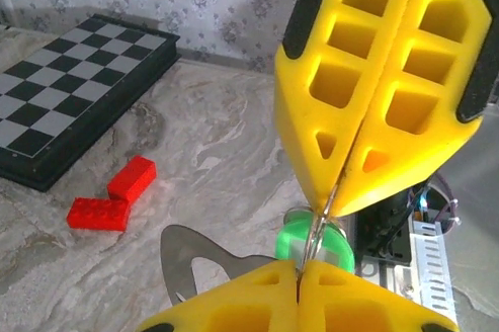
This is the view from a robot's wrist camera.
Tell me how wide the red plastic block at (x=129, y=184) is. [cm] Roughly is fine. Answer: Around 4 cm
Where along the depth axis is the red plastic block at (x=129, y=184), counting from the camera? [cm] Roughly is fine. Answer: Around 49 cm
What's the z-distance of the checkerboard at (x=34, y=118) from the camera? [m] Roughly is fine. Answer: Around 0.53 m
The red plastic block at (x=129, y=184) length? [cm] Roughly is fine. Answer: Around 6 cm
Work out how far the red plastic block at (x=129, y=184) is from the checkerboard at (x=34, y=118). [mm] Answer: Around 172 mm
